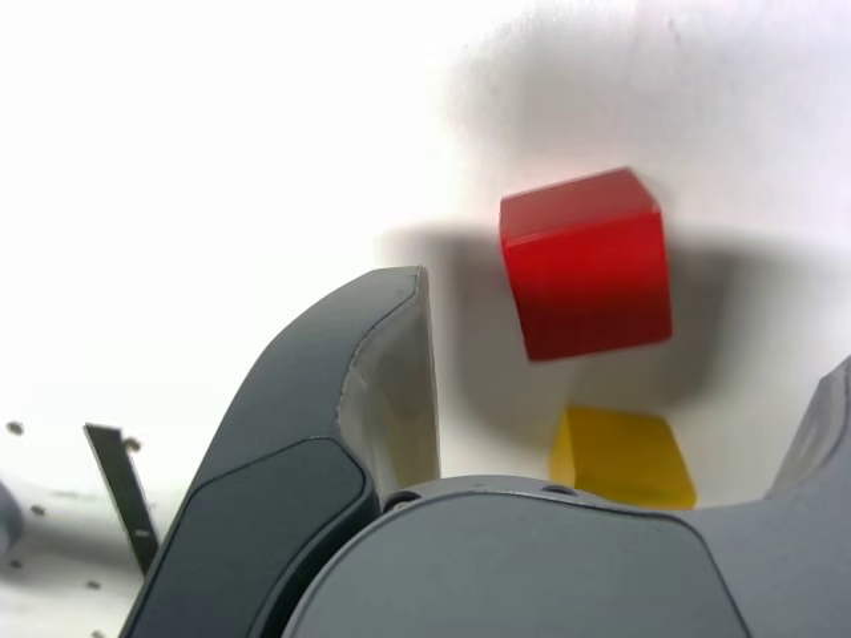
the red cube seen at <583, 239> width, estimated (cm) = 4.0
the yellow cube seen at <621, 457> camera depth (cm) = 18.4
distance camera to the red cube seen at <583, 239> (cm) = 13.5
